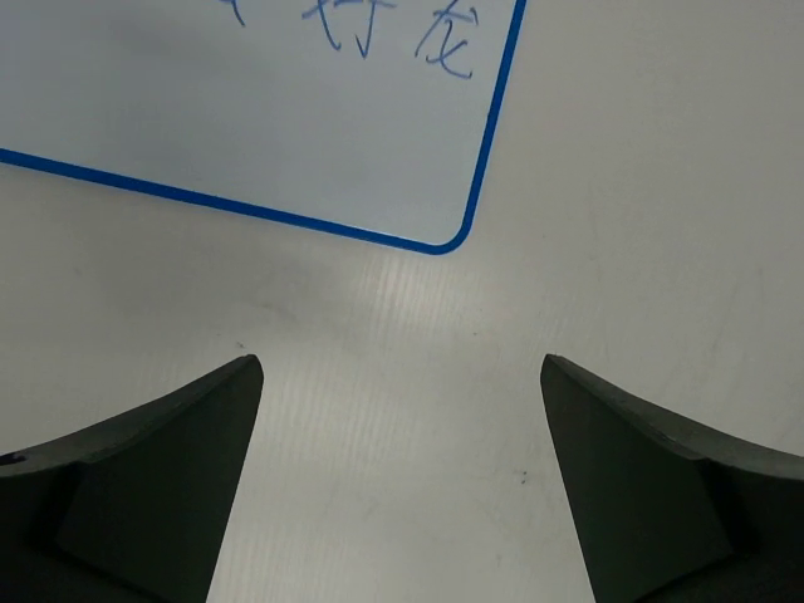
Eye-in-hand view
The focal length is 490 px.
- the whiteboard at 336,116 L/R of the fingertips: left
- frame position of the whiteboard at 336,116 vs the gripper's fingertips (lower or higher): higher
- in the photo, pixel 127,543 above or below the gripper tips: below
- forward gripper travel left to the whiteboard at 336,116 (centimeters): 15
